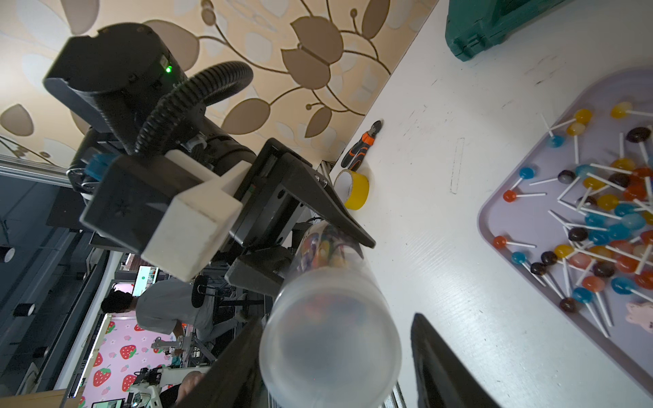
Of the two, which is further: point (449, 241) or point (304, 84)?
point (304, 84)

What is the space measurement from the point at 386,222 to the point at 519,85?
0.289m

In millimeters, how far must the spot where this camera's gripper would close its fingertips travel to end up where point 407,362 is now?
366

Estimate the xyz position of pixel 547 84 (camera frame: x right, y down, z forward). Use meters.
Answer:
(0.274, -0.136, 0.290)

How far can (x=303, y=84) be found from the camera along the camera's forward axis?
0.613 meters

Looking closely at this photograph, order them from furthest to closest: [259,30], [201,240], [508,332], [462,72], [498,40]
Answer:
1. [259,30]
2. [462,72]
3. [498,40]
4. [508,332]
5. [201,240]

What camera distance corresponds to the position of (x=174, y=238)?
0.081m

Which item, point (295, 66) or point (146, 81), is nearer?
point (146, 81)

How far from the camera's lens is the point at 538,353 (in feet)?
0.825

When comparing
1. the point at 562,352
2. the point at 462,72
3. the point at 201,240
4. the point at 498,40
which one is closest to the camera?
the point at 201,240

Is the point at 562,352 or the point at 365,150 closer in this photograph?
the point at 562,352

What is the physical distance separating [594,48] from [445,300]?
33.9 cm

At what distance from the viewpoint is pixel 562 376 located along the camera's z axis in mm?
233

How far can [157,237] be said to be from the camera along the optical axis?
0.081m

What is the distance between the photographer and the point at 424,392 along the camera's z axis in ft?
0.265

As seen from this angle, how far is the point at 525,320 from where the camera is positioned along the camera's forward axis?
0.266 meters

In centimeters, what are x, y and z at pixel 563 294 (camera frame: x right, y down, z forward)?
(24.4, 9.4, 24.2)

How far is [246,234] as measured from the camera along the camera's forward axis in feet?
0.528

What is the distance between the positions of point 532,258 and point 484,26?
0.308m

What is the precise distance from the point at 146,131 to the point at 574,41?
17.32 inches

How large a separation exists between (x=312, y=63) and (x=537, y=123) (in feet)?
1.602

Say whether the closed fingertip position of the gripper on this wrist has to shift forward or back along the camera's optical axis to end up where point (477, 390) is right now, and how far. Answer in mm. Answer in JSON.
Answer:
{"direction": "back", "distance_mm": 34}

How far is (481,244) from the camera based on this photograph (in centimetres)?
31.9

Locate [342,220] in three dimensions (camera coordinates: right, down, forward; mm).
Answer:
(7, 12, 144)

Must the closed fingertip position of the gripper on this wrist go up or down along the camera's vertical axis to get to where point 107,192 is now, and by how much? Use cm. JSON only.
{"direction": "up", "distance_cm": 5.3}

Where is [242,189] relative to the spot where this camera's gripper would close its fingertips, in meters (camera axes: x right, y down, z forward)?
(-0.064, -0.057, 0.068)

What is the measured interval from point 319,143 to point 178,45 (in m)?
0.411
